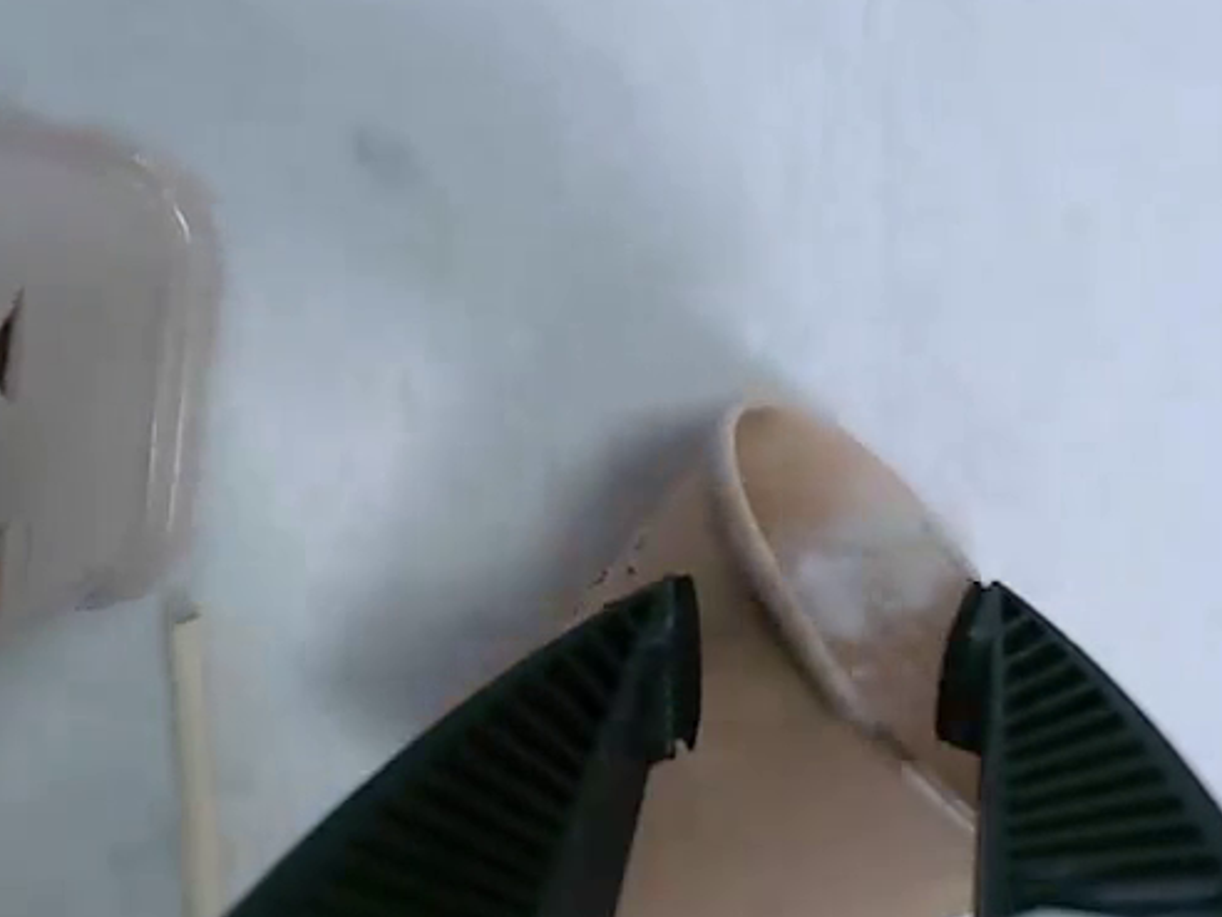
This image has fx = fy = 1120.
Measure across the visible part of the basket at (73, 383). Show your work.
True size ~ 7.0 cm
Edges: (84, 130), (84, 605)
Apparent size = 605 - 130 = 475 px
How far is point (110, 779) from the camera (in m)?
0.199
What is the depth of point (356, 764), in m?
0.199
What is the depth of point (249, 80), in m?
0.163
